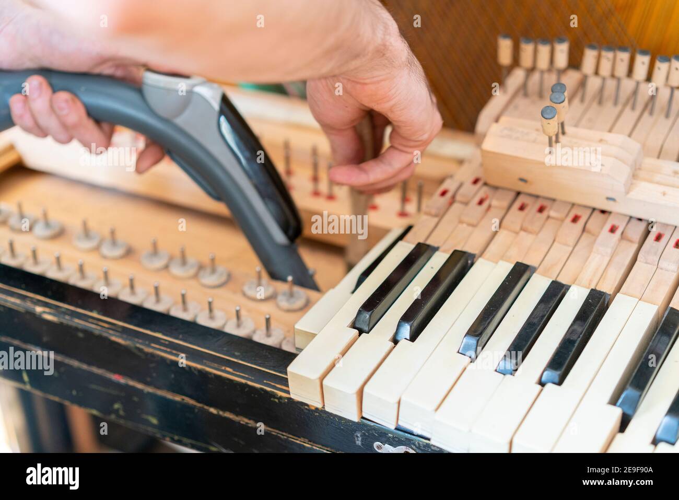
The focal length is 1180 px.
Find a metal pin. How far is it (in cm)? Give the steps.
Location: (314, 169)
Edges: (314, 144), (316, 194)
Apparent size = √((316 - 314)² + (194 - 144)²) = 50 px
Actual size ≈ 4.2 cm
Distance = focal length × actual size / apparent size = 1180 × 4.2 / 50 = 99.1 cm
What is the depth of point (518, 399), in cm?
66.8
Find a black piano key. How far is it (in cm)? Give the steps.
Location: (495, 310)
Edges: (464, 355), (526, 264)
Apparent size = √((526 - 464)² + (355 - 264)²) = 110 px
Actual size ≈ 6.7 cm
Distance = focal length × actual size / apparent size = 1180 × 6.7 / 110 = 71.9 cm
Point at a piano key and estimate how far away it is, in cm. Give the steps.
Location: (484, 372)
Edges: (442, 443), (541, 276)
Apparent size = √((541 - 442)² + (443 - 276)²) = 194 px
Actual size ≈ 11.2 cm
Distance = focal length × actual size / apparent size = 1180 × 11.2 / 194 = 68.1 cm
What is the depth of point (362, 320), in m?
0.719
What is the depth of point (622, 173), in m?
0.756
